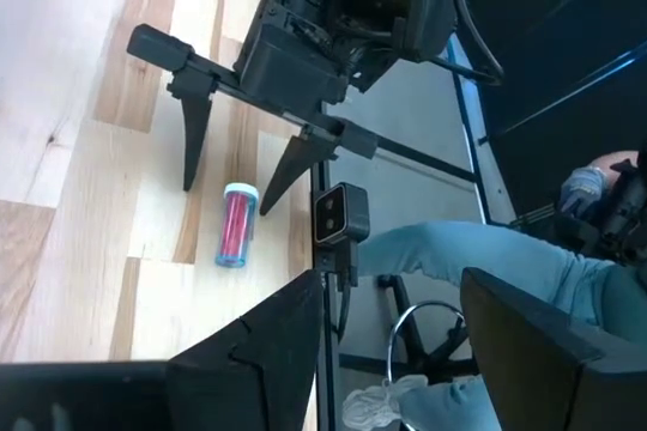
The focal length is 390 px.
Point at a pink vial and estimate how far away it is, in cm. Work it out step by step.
Pixel: (241, 193)
Opposite edges: (232, 267), (242, 184)
Size in the image = √((242 − 232)² + (267 − 184)²) = 84 px
Actual size ≈ 6.5 cm
Depth = focal length × actual size ÷ size in the image = 390 × 6.5 ÷ 84 = 30.2 cm
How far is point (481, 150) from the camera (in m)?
2.179
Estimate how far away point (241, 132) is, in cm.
35.2
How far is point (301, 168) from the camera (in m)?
0.306
